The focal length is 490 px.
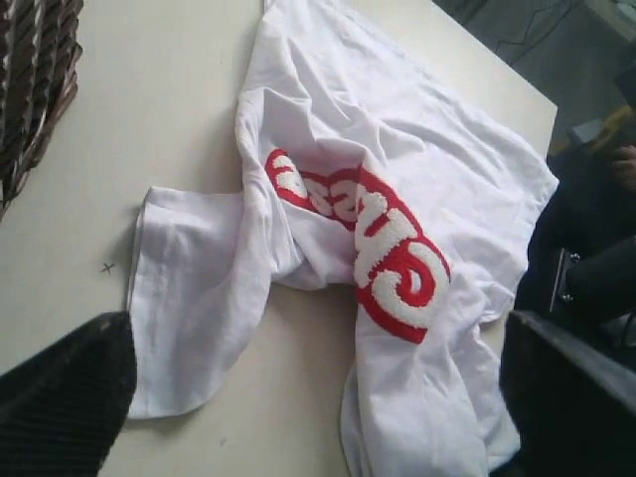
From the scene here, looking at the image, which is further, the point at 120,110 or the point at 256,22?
the point at 256,22

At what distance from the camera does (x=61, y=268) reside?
319mm

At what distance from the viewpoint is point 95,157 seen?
14.72 inches

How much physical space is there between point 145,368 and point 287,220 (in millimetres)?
149

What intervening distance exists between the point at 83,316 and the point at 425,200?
0.356m

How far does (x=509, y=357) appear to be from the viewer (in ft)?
0.383

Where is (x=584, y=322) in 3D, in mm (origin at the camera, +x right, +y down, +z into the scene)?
(277, 110, 510)

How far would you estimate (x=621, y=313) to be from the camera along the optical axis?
0.494 metres

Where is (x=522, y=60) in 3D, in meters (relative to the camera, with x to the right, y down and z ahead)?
(1.046, -0.792, 2.505)

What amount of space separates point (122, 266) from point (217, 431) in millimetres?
127

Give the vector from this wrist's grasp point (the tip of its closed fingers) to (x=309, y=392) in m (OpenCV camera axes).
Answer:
(-0.006, 0.095, 0.235)

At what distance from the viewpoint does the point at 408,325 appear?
35.7 cm

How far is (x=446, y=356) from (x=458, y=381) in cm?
2.1

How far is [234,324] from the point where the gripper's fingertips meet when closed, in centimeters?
21.3

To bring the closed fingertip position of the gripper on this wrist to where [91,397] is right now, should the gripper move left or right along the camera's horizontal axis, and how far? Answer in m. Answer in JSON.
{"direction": "left", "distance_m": 0.046}

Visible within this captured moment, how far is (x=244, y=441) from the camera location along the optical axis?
1.038 feet

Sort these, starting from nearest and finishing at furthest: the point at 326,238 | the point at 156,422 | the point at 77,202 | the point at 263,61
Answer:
the point at 156,422 < the point at 77,202 < the point at 326,238 < the point at 263,61

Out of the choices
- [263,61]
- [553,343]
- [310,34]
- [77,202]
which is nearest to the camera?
[553,343]

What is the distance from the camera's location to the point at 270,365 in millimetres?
351

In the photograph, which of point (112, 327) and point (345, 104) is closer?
point (112, 327)

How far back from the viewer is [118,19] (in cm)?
46.1

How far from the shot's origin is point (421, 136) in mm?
601

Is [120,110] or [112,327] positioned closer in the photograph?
[112,327]

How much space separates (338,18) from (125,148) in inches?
14.48

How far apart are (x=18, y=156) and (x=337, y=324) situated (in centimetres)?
25.2

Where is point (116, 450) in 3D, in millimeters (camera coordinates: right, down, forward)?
(-114, 134, 282)

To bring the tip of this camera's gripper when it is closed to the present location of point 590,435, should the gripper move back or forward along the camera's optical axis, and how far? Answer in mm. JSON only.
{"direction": "back", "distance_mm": 34}
